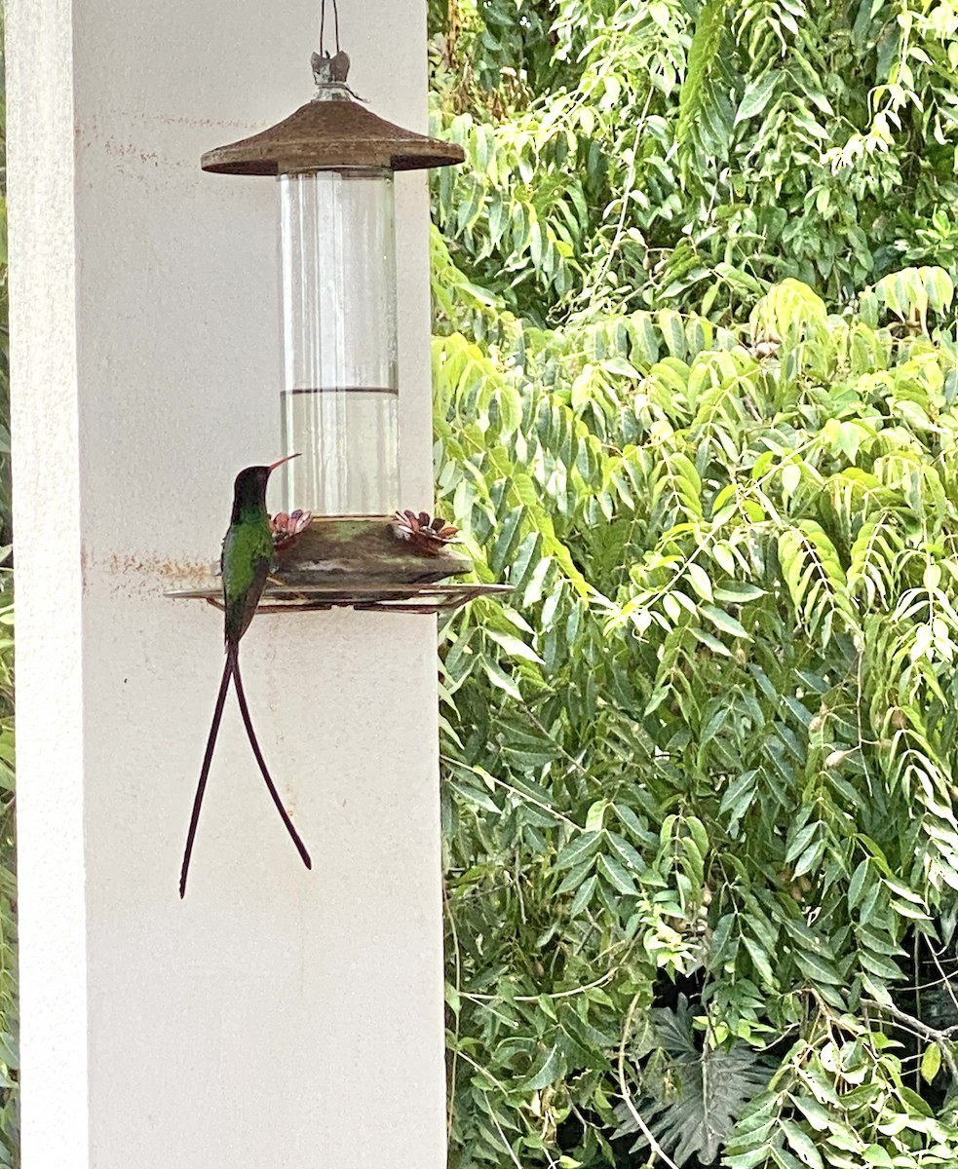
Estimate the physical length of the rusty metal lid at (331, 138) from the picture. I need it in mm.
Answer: 133mm
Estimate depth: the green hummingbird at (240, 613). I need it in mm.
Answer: 1365mm
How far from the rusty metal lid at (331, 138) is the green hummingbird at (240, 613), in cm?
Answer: 24.5cm
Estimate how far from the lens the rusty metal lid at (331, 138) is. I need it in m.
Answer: 1.367m
